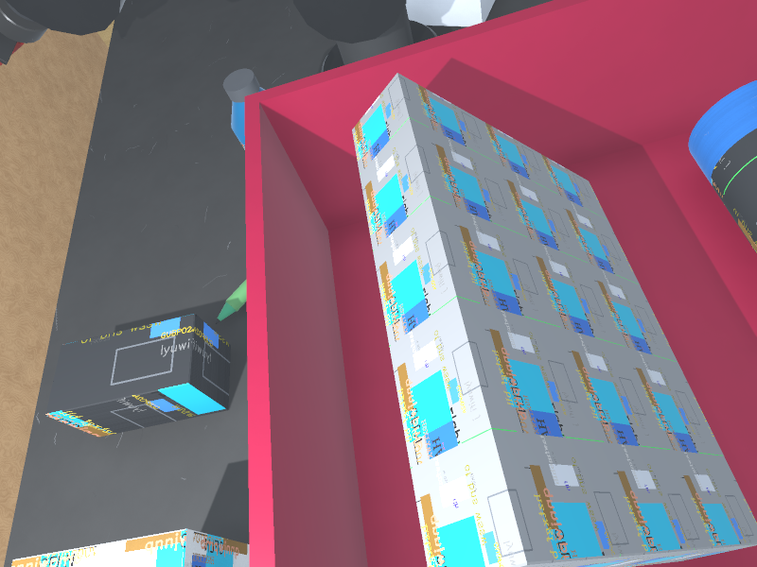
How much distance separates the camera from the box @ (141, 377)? approximately 0.435 meters
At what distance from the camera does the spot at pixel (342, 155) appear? approximately 0.470 meters
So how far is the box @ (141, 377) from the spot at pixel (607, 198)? approximately 0.430 meters
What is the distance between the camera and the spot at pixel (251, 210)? approximately 0.355 meters
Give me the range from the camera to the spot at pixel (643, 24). approximately 0.405 meters
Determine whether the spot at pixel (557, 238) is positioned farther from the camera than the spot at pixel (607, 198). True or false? false
